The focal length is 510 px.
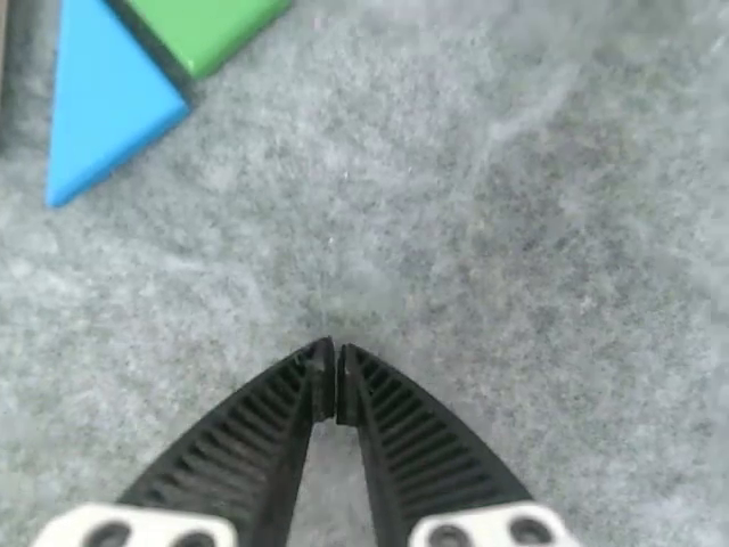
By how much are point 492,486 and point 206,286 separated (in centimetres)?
7.5

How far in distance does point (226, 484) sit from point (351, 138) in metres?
0.076

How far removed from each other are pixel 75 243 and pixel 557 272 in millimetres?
112

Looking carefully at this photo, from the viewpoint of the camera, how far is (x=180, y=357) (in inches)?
4.72

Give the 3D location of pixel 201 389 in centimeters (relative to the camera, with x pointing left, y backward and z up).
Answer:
(4.1, -12.1, -2.7)

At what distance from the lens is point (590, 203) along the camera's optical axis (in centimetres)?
12.6

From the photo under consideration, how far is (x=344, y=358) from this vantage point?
11.7 cm

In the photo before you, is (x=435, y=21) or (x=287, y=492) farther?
(x=435, y=21)

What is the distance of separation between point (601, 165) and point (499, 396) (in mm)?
62

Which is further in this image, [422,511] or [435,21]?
[435,21]

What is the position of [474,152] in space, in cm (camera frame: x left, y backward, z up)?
(-2.3, -12.2, 2.9)

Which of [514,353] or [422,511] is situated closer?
[422,511]

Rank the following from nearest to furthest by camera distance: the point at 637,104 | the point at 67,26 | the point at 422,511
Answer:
the point at 422,511
the point at 67,26
the point at 637,104

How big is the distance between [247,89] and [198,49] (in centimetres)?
1.3

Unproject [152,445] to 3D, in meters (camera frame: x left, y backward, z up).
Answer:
(0.053, -0.122, -0.040)

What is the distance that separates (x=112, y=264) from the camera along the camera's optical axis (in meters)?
0.115

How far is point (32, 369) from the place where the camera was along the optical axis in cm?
11.6

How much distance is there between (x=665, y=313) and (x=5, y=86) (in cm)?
16.3

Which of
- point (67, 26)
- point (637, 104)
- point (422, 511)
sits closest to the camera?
point (422, 511)

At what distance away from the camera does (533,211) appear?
0.410 ft

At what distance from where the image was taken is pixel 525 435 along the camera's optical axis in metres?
0.133

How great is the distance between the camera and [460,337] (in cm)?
12.7

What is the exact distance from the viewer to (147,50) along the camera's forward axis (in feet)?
0.362
